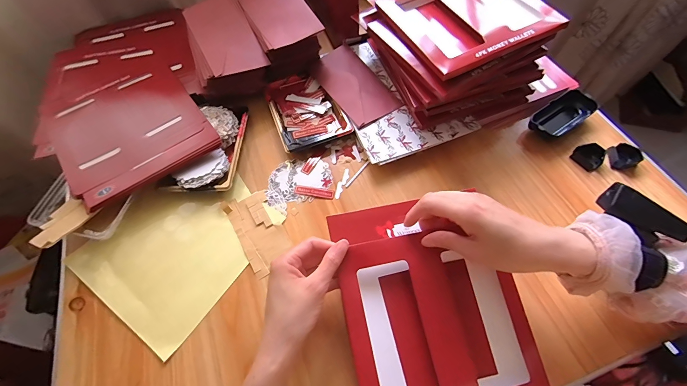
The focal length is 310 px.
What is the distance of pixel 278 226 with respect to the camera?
442 millimetres

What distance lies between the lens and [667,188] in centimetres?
44.4

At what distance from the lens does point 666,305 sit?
0.914 ft

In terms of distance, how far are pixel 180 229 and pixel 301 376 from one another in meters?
0.26

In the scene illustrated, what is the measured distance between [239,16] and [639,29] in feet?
4.54

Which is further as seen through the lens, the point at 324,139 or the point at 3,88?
the point at 3,88

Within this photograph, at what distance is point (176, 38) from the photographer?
59.9 centimetres

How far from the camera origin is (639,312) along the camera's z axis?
294 mm

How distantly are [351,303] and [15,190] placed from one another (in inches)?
43.02

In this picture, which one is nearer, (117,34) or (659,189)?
(659,189)

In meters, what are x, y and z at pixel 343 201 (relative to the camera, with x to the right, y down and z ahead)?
(0.000, 0.013, 0.459)

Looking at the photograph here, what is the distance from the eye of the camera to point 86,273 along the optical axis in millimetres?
421

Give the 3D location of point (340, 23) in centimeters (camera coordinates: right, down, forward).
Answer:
(-0.6, -31.1, 57.3)

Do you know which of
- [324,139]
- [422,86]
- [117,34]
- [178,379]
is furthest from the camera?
[117,34]

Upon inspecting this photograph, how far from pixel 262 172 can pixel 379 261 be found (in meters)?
0.24

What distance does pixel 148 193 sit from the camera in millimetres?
478

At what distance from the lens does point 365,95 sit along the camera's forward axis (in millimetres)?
515

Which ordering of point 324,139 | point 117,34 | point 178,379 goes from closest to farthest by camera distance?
point 178,379
point 324,139
point 117,34

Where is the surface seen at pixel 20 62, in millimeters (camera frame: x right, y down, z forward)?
(-665, -270, 641)

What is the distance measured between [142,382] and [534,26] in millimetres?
658

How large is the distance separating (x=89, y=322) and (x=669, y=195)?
0.80m

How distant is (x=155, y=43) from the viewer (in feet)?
1.96

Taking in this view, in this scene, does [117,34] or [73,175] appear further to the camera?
[117,34]
